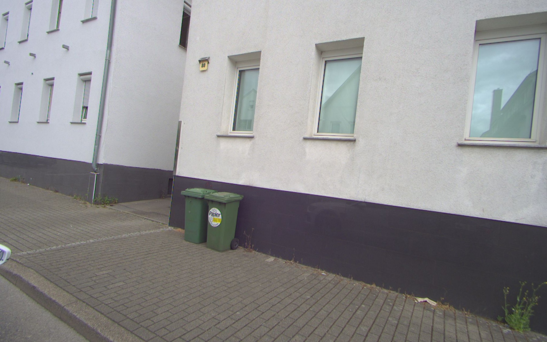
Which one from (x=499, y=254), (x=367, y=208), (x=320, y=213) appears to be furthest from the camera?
(x=320, y=213)

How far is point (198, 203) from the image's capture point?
485 centimetres

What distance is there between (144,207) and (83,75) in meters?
4.38

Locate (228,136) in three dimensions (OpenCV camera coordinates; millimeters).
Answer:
(-872, -759, 5272)

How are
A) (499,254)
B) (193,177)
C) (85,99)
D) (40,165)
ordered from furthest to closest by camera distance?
(40,165) → (85,99) → (193,177) → (499,254)

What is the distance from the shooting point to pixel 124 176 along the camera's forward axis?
26.3 ft

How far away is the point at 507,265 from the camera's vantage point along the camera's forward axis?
3186 mm

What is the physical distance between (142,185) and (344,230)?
6.72 meters

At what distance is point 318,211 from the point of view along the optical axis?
431 cm

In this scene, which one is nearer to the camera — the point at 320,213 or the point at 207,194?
the point at 320,213

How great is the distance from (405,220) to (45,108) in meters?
11.6

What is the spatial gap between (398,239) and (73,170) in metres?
8.78

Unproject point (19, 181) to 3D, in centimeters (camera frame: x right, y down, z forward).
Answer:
(-907, 11, 998)

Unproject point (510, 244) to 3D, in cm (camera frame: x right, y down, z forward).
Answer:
(267, 72, 319)

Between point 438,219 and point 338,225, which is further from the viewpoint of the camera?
point 338,225

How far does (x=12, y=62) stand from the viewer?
35.7 feet

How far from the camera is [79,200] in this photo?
308 inches

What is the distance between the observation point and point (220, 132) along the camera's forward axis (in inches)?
214

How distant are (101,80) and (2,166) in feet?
22.4

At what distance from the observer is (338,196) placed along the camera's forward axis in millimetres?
4207

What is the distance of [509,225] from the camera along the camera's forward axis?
3199 millimetres

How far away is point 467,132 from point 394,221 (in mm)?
1446

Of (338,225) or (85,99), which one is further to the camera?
(85,99)
